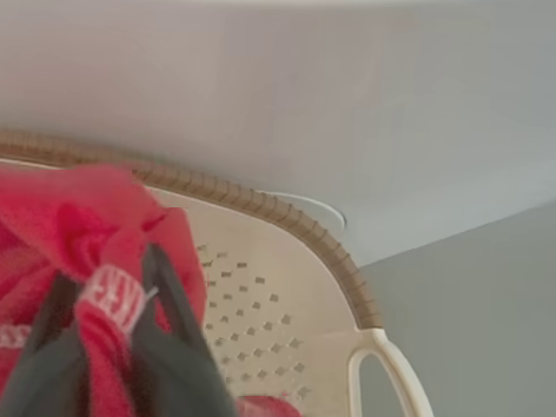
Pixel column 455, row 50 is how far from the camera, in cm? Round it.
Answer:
21
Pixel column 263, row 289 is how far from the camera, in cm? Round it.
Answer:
29
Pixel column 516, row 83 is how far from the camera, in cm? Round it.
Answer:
23
